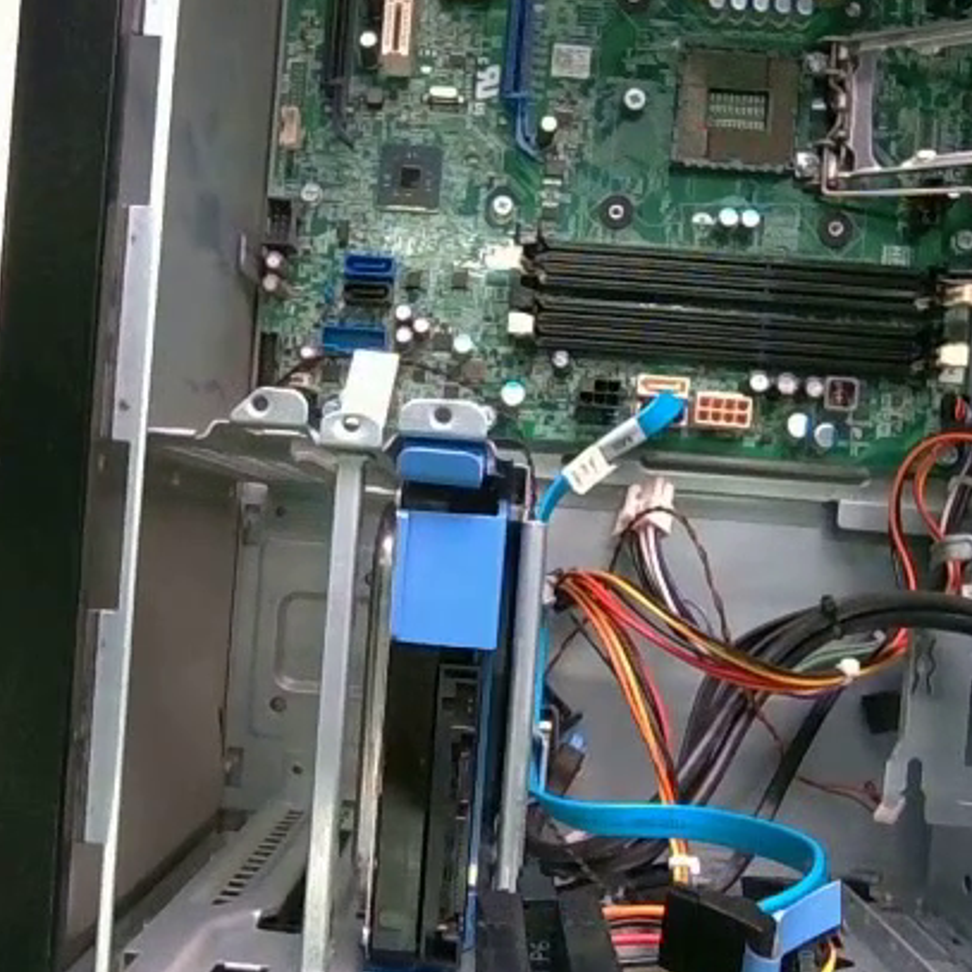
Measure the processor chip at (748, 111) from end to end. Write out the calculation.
True size ≈ 4.0 cm
Edges: (679, 106), (795, 115)
Size in the image = √((795 − 679)² + (115 − 106)²) = 116 px
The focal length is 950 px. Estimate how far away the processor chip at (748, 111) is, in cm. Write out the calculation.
Depth = focal length × true size / size in the image = 950 × 4.0 / 116 = 32.8 cm
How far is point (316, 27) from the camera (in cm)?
32.3
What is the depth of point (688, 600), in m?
0.322
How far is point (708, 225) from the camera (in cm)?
32.1
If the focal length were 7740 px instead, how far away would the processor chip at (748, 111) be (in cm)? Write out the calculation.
Depth = focal length × true size / size in the image = 7740 × 4.0 / 116 = 266.9 cm
